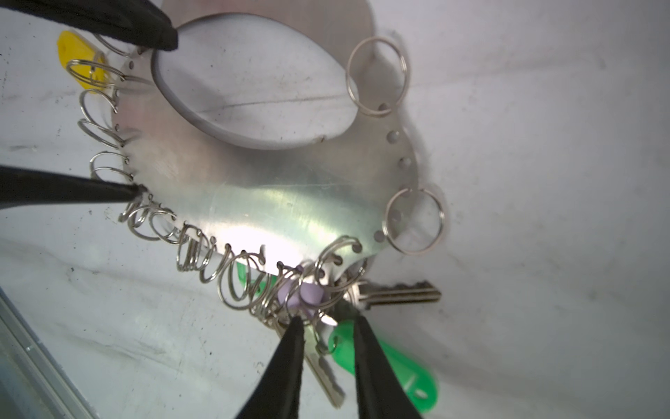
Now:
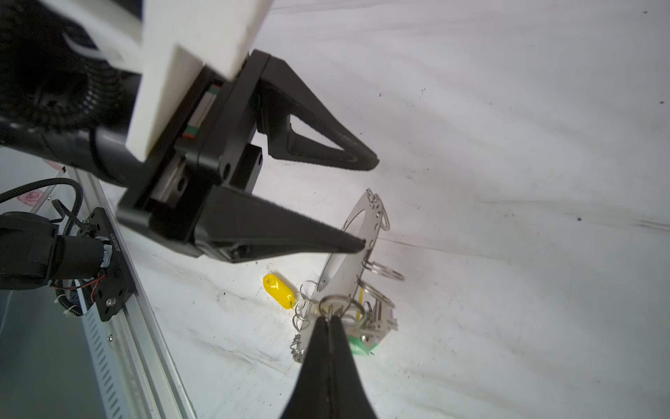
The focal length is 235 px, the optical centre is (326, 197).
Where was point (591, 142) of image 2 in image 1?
out of view
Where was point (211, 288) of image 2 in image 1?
[56, 264]
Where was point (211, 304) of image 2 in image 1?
[65, 287]
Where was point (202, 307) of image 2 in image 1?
[58, 292]
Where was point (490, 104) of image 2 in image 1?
out of view
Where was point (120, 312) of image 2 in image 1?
out of view
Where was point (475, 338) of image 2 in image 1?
[491, 277]
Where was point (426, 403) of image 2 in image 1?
hidden
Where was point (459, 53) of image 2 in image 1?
out of view
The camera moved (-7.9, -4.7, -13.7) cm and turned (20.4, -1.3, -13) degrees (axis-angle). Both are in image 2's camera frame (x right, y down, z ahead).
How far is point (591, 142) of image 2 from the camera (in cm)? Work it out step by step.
Match in image 1: out of view, so can't triangulate
Depth ≈ 20.8 cm
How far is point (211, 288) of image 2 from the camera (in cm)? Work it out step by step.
Match in image 1: (56, 264)
Lens distortion: small
With the camera's turn undone = (56, 264) rotated by (-20.4, 1.3, 13) degrees = (16, 290)
Shift in x = 16 - 211 = -195 px
Pixels from centre = 16 - 326 = -310 px
Depth = (focal length × move right - pixels from centre × move ahead) / shift = (235 × (-7.9) - (-310) × (-13.7)) / (-195) = (-1856.5 - 4247) / (-195) = -6103.5 / (-195) = 31.3 cm
